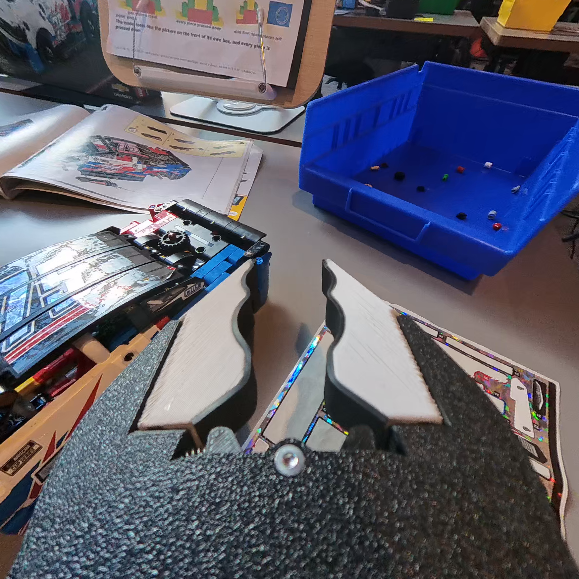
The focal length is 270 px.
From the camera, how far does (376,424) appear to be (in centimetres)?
6.4

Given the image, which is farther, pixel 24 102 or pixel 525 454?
pixel 24 102

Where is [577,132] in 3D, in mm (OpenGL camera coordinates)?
(297, 162, -272)

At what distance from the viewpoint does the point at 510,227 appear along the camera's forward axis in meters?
0.244

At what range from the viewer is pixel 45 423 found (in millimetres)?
118

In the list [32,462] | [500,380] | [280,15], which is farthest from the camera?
[280,15]

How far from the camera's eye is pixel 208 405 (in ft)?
0.215

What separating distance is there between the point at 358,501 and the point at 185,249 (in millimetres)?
183

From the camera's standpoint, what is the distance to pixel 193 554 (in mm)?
40

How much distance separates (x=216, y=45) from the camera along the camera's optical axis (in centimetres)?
37.3

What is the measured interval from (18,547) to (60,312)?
11.3 centimetres

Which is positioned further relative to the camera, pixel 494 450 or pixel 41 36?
pixel 41 36

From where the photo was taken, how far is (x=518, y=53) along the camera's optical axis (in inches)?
45.30

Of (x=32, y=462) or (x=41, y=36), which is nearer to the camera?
(x=32, y=462)

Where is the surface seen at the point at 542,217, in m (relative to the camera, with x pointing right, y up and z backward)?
(0.174, 0.049, -0.182)

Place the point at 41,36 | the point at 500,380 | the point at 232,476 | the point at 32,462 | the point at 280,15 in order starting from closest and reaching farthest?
the point at 232,476
the point at 32,462
the point at 500,380
the point at 280,15
the point at 41,36

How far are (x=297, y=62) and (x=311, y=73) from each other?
0.023 m

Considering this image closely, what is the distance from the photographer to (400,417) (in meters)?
0.063

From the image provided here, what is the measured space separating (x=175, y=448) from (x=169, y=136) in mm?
458

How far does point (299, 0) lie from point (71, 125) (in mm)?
350

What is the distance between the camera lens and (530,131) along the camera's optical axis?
13.69 inches

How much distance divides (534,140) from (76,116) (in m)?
0.636

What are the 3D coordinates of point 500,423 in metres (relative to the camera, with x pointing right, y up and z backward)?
(0.049, -0.032, -0.062)
